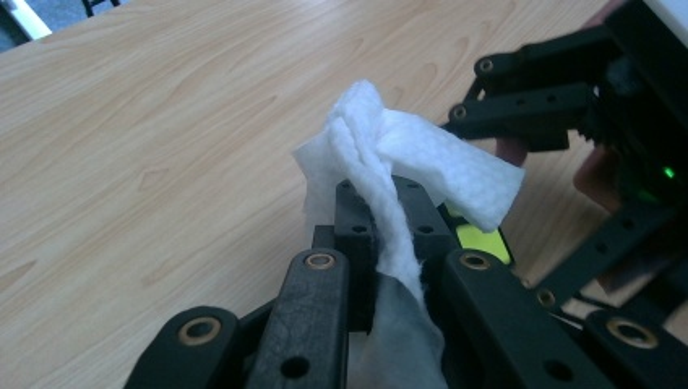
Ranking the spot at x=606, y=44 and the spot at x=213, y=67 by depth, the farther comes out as the spot at x=213, y=67.
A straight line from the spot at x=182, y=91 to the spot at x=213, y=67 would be 3 cm long.
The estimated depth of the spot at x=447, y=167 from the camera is 11 cm.
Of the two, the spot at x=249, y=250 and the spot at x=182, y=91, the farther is the spot at x=182, y=91.
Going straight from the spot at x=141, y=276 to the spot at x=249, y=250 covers 6 cm.
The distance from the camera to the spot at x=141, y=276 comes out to 19 cm.
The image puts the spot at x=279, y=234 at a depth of 20 cm.
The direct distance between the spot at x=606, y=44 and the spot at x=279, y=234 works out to 17 cm.
